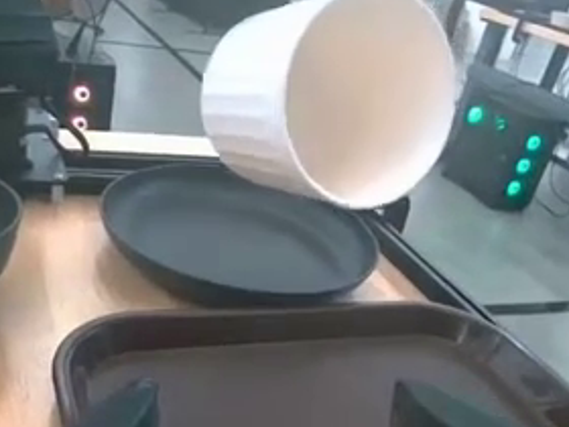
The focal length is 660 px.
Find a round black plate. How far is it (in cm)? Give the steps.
Location: (240, 234)
Endpoints: (103, 197), (354, 286)
Apparent size = sqrt((354 - 103)^2 + (286 - 197)^2) = 266 px
Physical size ≈ 23.4 cm
Depth = focal length * physical size / apparent size = 660 * 23.4 / 266 = 58.1 cm
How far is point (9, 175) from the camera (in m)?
0.623
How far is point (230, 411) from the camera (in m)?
0.419
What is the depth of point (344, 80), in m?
0.285
